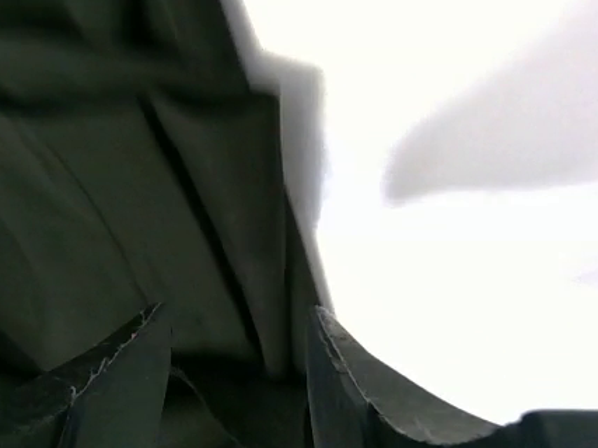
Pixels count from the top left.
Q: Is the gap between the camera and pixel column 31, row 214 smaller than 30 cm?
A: yes
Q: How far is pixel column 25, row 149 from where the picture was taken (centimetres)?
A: 19.2
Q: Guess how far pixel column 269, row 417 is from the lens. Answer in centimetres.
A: 21.4
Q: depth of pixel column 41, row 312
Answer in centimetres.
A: 26.4
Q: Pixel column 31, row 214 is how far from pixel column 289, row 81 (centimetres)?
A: 13.0
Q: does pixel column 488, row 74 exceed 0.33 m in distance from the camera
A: no
